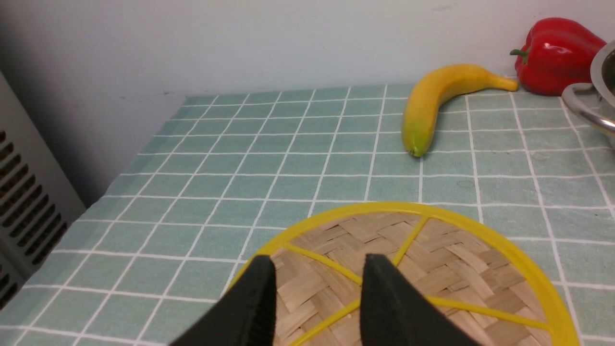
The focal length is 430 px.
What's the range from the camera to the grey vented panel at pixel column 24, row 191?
around 59.4 cm
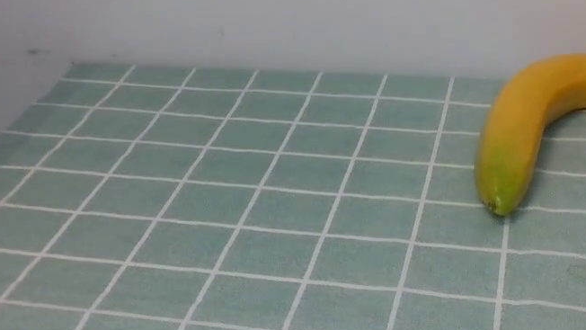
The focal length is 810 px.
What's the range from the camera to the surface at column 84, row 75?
around 58.4 cm
